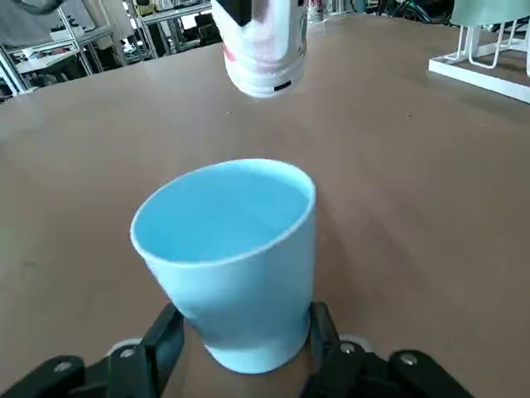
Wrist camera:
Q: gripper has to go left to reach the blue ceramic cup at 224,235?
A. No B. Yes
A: B
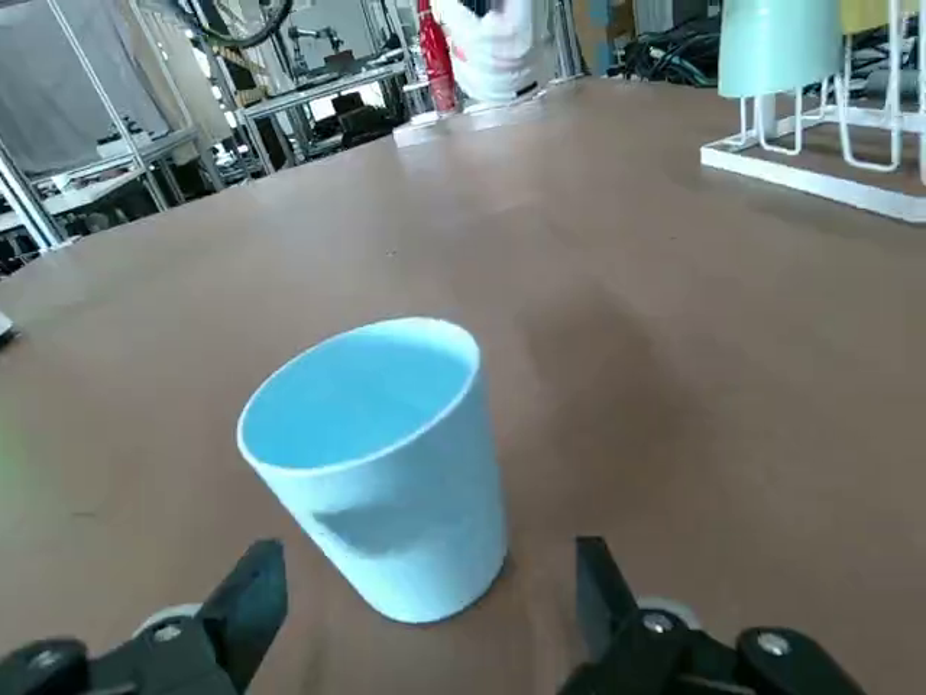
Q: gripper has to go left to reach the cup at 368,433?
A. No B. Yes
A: B
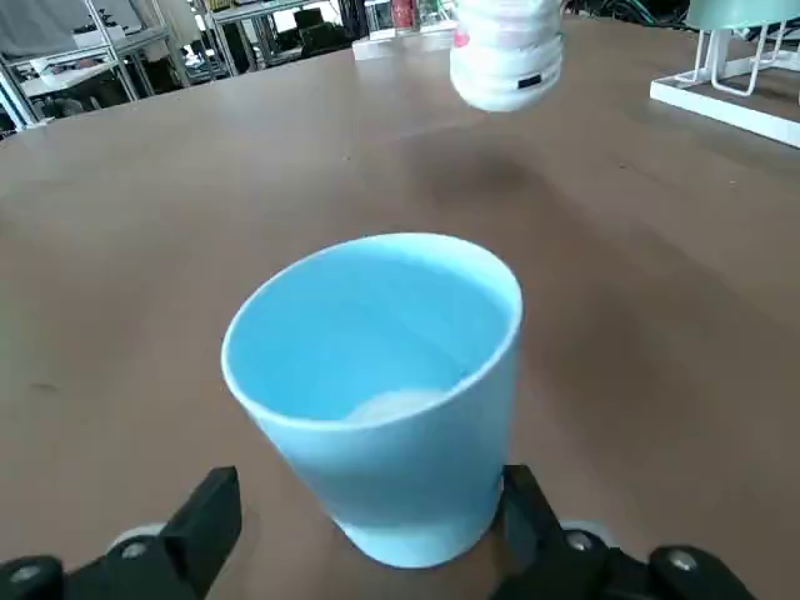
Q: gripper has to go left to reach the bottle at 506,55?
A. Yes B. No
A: B
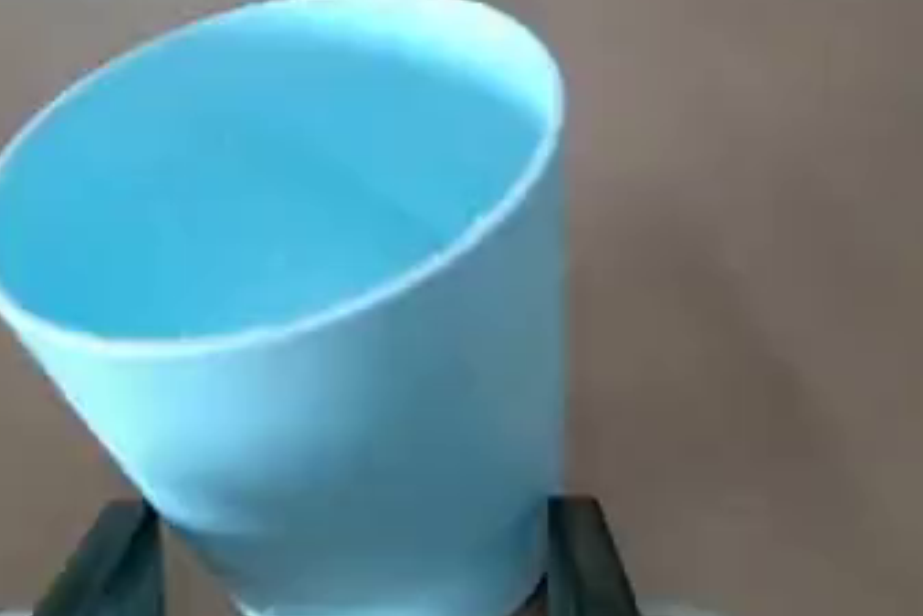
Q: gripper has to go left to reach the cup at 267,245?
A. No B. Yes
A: B
